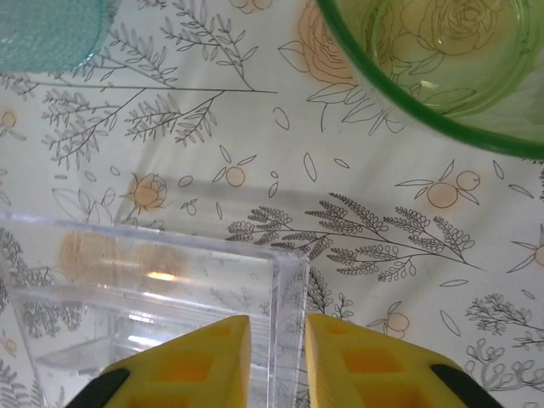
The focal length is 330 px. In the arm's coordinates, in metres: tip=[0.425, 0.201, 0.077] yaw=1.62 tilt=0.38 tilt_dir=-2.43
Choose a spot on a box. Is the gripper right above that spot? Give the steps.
Box: pixel (170, 280)
Spot straight below the gripper: (309, 261)
Error right in the image ≈ -0.074 m
Error up in the image ≈ -0.015 m
Image right, in the arm's axes = (cos(yaw), sin(yaw)) = (cos(1.62), sin(1.62)) = (-0.049, 0.999)
Image up, in the arm's axes = (-sin(yaw), cos(yaw)) = (-0.999, -0.049)
Move = error right × image right + error up × image up = -0.074 × (-0.049, 0.999) + (-0.015) × (-0.999, -0.049) = (0.019, -0.073) m
New position = tip + move = (0.425, 0.201) + (0.019, -0.073) = (0.444, 0.128) m
Length of the move = √(0.019² + (-0.073)²) = 0.075 m
Lined up (within 0.02 m)? 0.075 ≥ 0.02, so no
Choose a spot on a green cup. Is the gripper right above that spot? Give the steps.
Green cup: pixel (442, 59)
Spot straight below the gripper: (309, 261)
Error right in the image ≈ 0.052 m
Error up in the image ≈ 0.085 m
Image right, in the arm's axes = (cos(yaw), sin(yaw)) = (cos(1.62), sin(1.62)) = (-0.049, 0.999)
Image up, in the arm's axes = (-sin(yaw), cos(yaw)) = (-0.999, -0.049)
Move = error right × image right + error up × image up = 0.052 × (-0.049, 0.999) + 0.085 × (-0.999, -0.049) = (-0.087, 0.048) m
New position = tip + move = (0.425, 0.201) + (-0.087, 0.048) = (0.338, 0.249) m
Length of the move = √((-0.087)² + 0.048²) = 0.099 m
Lined up (within 0.02 m)? 0.099 ≥ 0.02, so no
